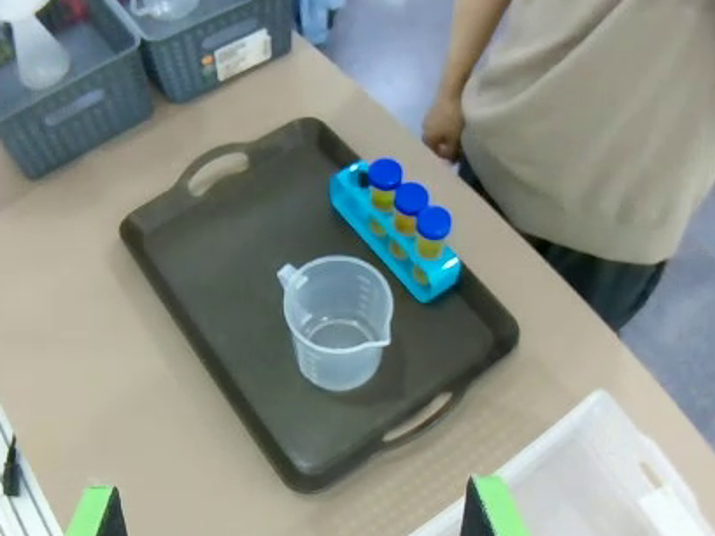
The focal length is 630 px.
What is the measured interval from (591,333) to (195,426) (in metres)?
0.436

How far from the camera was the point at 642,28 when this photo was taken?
20.89 inches

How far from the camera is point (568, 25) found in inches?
23.62

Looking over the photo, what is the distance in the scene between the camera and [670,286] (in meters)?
1.778

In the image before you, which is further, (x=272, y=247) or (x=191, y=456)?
(x=272, y=247)

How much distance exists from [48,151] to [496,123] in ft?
1.861

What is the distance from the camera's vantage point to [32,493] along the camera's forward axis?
687 mm

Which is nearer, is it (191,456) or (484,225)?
(191,456)

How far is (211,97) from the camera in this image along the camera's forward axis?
0.850 metres

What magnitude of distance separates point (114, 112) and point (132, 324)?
299 mm

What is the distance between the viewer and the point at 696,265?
5.968 feet

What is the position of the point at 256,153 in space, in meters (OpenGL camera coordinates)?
(-0.123, 0.143, -0.775)

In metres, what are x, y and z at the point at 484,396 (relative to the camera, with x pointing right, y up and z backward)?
(0.131, -0.129, -0.634)

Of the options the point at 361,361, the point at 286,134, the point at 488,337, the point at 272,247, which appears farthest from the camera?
the point at 286,134

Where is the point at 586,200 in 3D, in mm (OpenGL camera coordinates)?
(268, 81, -712)

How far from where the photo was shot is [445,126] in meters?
0.928

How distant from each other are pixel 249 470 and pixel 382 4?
87.71 inches

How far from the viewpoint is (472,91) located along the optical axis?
0.799 m

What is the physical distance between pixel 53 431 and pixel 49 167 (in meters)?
0.366

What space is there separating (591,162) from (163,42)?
52.6cm

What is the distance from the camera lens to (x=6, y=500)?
2.242ft

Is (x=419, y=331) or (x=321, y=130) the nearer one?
(x=419, y=331)

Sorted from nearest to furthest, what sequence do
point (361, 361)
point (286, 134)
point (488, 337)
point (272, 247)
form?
point (361, 361), point (488, 337), point (272, 247), point (286, 134)
